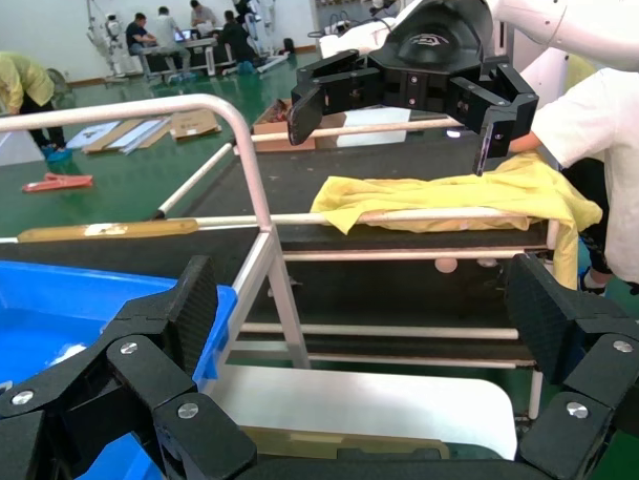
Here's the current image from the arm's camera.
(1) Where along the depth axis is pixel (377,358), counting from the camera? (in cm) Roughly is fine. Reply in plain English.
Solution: It's about 140 cm away.
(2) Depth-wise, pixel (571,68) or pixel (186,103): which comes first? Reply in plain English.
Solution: pixel (186,103)
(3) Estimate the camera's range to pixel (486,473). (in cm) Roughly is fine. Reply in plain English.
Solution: Close to 7 cm.
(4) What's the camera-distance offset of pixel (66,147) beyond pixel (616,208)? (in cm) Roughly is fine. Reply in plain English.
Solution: Close to 415 cm.
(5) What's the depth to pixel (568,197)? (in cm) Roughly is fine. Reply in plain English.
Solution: Its depth is about 110 cm.
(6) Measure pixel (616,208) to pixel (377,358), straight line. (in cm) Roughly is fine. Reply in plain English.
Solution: Just about 82 cm.
